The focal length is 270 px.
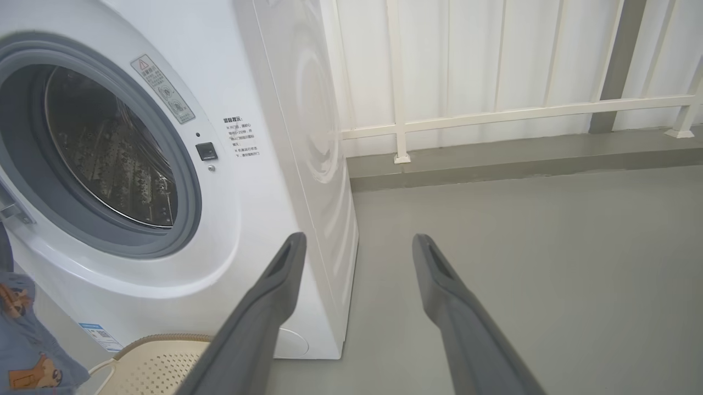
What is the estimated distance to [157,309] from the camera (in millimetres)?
506

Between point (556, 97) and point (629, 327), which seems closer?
point (629, 327)

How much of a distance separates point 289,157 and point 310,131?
4.73 inches

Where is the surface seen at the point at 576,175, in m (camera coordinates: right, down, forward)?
(0.873, -0.168, 1.016)

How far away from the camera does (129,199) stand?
1.786ft

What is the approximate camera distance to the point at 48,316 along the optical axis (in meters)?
0.81

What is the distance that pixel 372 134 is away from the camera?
1.20 m

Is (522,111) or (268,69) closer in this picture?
(268,69)

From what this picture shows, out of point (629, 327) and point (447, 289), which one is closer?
point (447, 289)

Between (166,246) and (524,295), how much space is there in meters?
0.74

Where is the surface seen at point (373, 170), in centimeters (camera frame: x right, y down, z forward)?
(10.3, -21.5, 119.7)

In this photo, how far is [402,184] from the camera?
45.78 inches

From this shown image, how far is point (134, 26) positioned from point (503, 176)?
3.868 feet

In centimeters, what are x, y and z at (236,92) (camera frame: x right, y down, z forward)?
(-11.9, -13.3, 28.1)

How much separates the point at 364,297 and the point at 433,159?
2.540 feet

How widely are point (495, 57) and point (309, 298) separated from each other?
112.1 centimetres

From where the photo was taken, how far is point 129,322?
54.7 centimetres

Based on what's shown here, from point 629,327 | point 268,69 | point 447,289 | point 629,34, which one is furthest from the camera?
point 629,34

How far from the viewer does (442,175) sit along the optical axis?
112.0 centimetres

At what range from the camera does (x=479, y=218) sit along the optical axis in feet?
2.94

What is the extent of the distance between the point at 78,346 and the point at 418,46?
145.1 cm

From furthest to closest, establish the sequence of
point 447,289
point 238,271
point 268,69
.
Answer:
point 238,271, point 268,69, point 447,289

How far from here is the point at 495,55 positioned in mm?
1000
